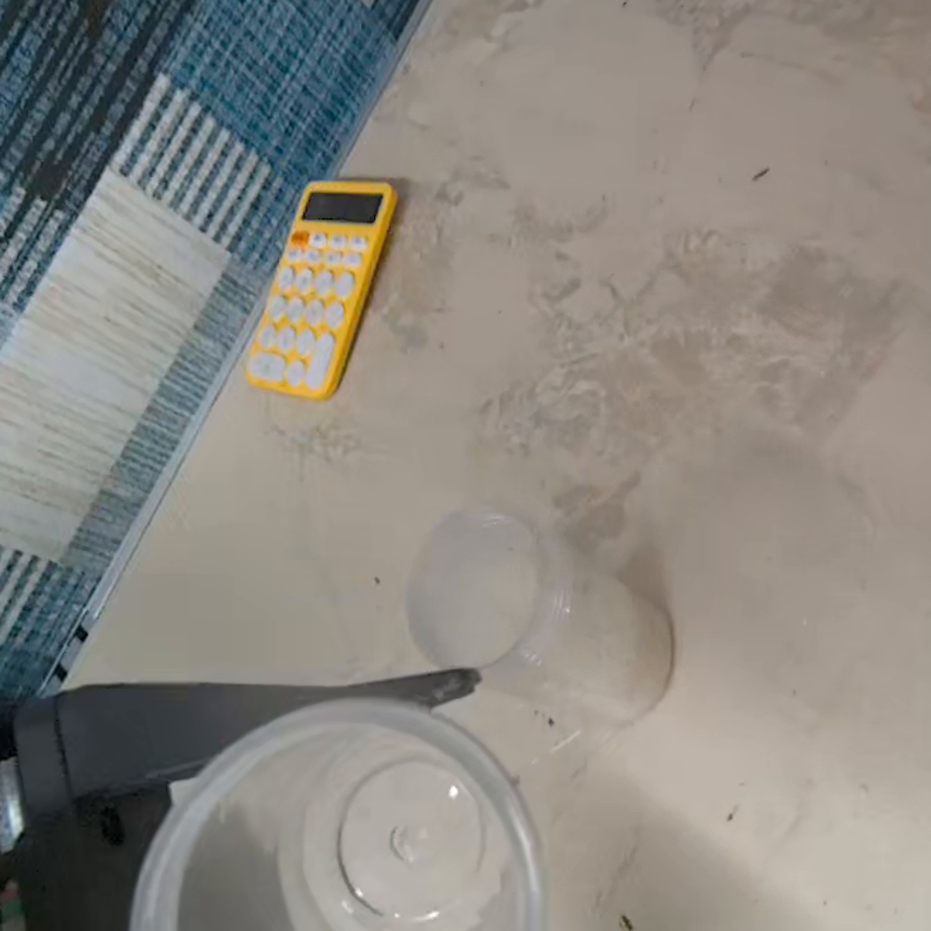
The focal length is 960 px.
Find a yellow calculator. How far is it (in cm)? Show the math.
Location: (318, 295)
Opposite edges: (286, 392), (353, 182)
Size in the image = sqrt((353 - 286)**2 + (392 - 182)**2) = 220 px
Actual size ~ 14.0 cm
Depth = focal length * actual size / size in the image = 960 * 14.0 / 220 = 61.1 cm
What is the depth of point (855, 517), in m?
0.428
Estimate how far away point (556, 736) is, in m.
0.469
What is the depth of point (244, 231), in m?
0.736
